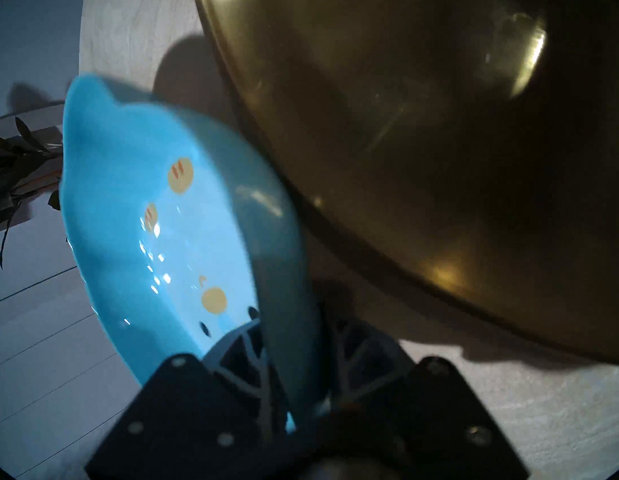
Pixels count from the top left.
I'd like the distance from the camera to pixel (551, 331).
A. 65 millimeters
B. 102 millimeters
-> A
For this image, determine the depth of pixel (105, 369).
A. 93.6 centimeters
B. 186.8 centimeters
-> B
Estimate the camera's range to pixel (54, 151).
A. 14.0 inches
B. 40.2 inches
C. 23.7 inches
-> B
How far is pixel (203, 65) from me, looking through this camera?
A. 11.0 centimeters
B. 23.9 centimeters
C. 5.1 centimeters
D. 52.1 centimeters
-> A
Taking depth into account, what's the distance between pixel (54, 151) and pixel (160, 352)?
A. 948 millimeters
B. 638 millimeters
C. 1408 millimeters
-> C
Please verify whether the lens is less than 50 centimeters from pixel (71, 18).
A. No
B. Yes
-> A
